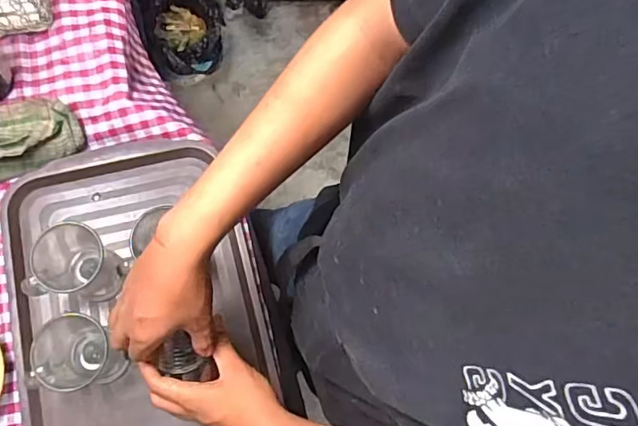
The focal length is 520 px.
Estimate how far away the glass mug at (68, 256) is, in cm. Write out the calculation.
Edges: (27, 263), (124, 263)
True size ≈ 11.6 cm
Apparent size = 124 − 27 = 97 px
Distance = focal length × true size ÷ apparent size = 520 × 11.6 ÷ 97 = 62.2 cm
